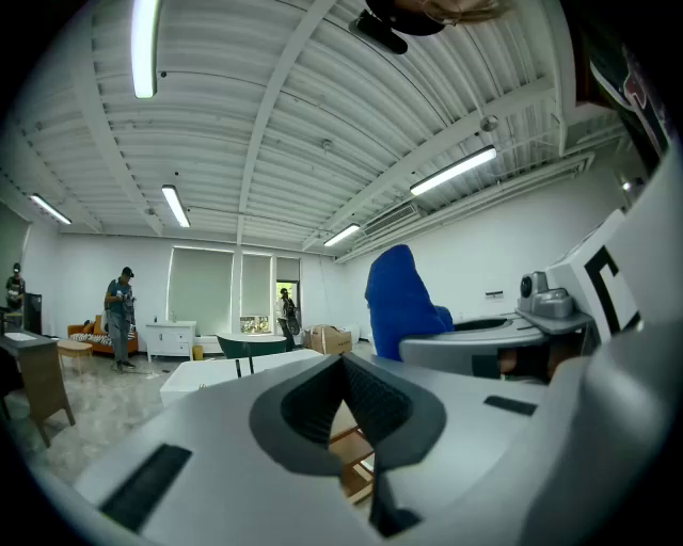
Query: Need depth of the spot at (225, 317) from the camera.
Options: 187 centimeters | 56 centimeters | 103 centimeters | 340 centimeters
Result: 340 centimeters
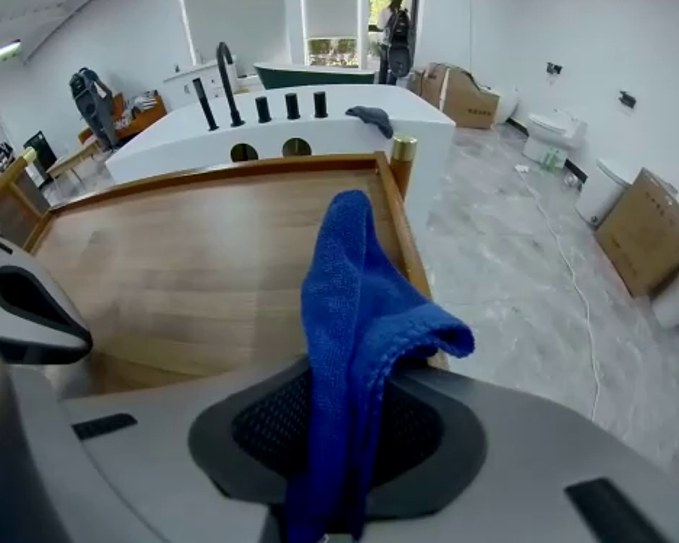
Query: Need depth of the spot at (158, 118) from the camera.
Options: 131 centimeters | 242 centimeters
Result: 242 centimeters
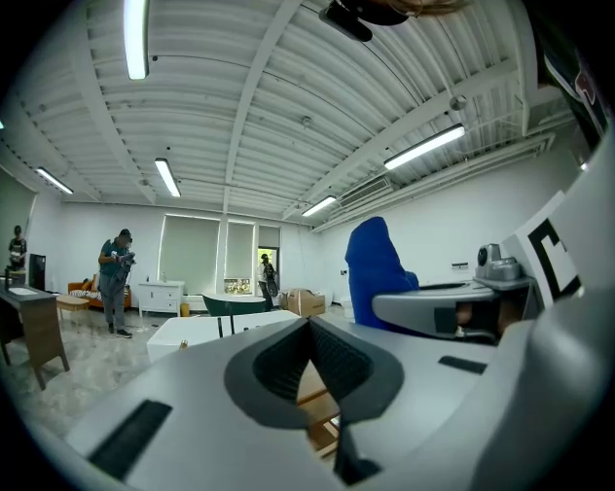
Query: Need depth of the cloth located at (376, 272) from the camera.
Options: 58 centimeters | 28 centimeters | 13 centimeters | 121 centimeters
Result: 13 centimeters
